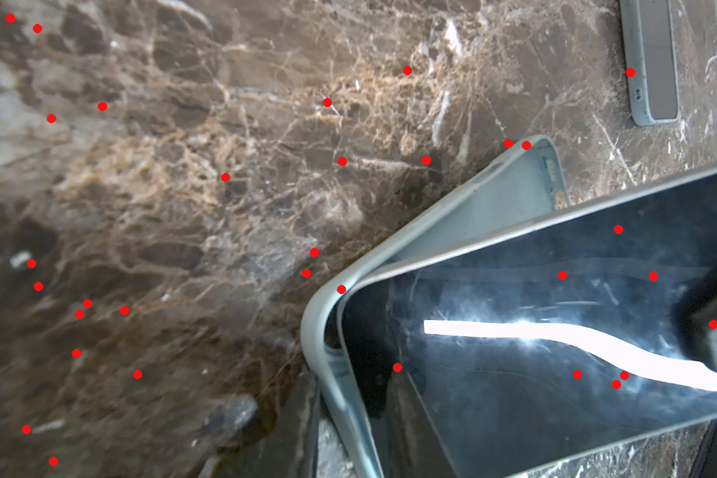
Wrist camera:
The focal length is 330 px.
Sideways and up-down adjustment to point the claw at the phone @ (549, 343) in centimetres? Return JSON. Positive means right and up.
{"right_cm": 5.8, "up_cm": 1.0}
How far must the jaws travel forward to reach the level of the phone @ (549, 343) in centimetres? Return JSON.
{"result_cm": 0.7}
